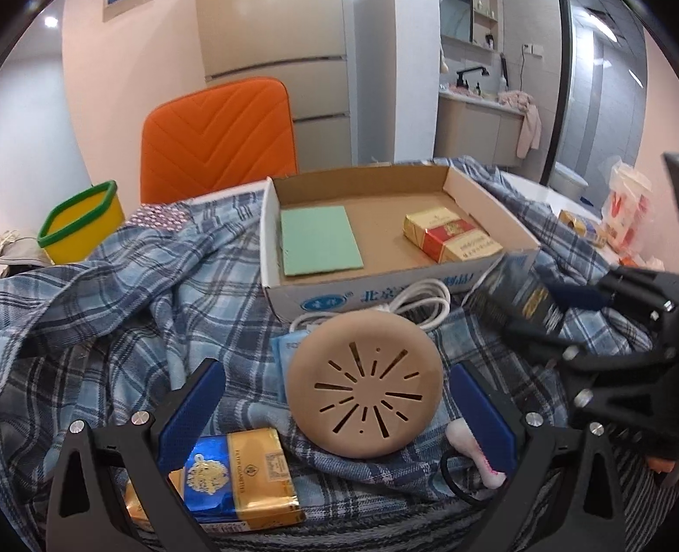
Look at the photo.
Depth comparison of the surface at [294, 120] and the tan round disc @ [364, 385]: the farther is the surface at [294, 120].
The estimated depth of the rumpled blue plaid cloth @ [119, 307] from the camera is 157 mm.
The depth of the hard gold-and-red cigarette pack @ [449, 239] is 227 mm.
